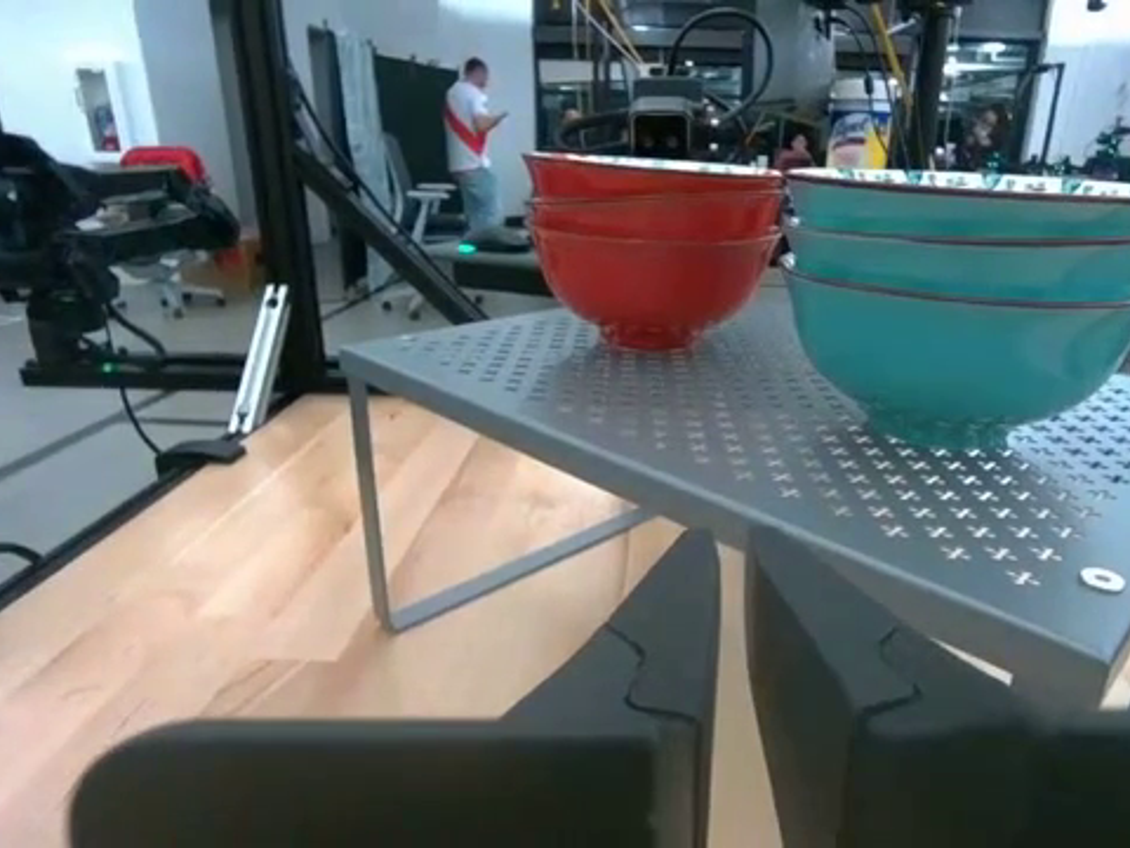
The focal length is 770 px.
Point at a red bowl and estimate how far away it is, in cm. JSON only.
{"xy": [653, 290], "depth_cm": 31.8}
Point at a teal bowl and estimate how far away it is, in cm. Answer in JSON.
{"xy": [956, 366], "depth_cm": 20.8}
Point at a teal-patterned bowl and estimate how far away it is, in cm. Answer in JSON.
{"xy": [945, 203], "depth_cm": 19.2}
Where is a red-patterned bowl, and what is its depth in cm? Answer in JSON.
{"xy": [580, 177], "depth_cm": 29.8}
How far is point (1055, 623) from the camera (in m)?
0.16
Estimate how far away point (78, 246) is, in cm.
71.0
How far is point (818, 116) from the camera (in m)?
1.29
